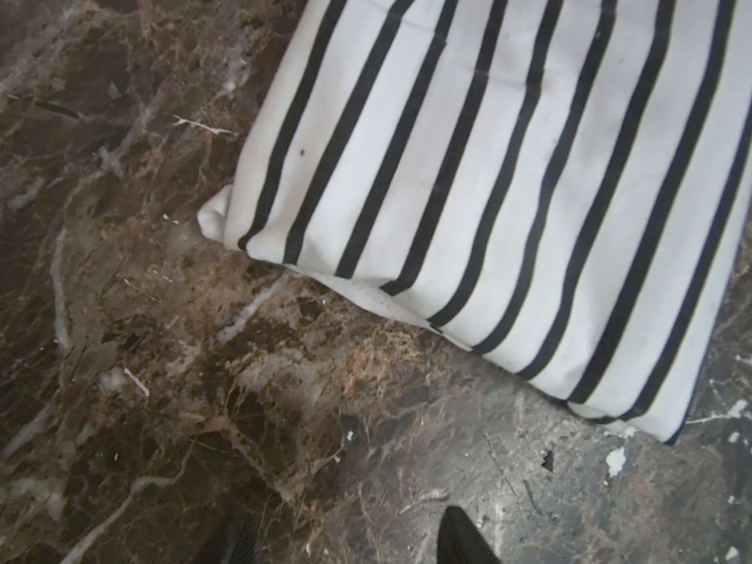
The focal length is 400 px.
To bring the jaws onto the cloth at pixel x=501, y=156 vertically in the wrist view, the gripper should travel 6.9 centimeters up.
The estimated depth of the cloth from the camera is 13.4 centimeters.
Compared with the fingertips, the cloth sits off to the side by 5.3 centimeters to the right.
